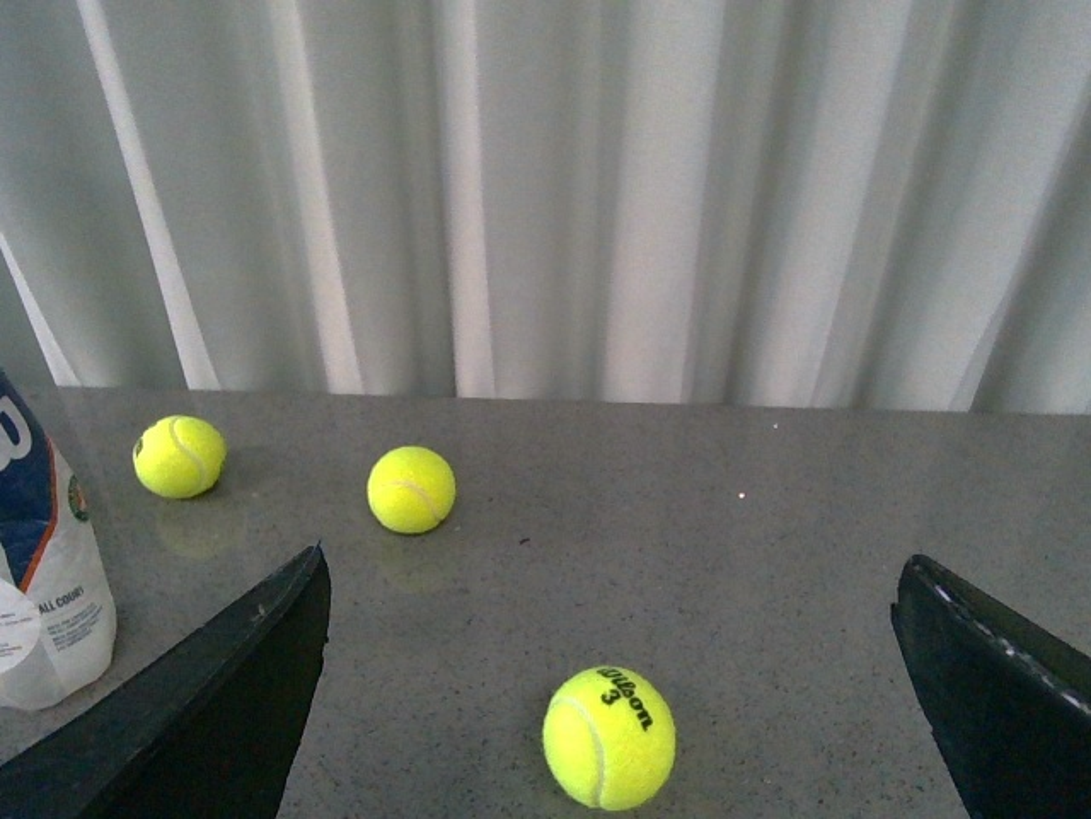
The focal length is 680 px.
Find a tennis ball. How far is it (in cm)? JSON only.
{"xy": [607, 732], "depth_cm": 31.7}
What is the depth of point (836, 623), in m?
0.46
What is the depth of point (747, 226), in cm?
67.0
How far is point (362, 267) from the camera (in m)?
0.66
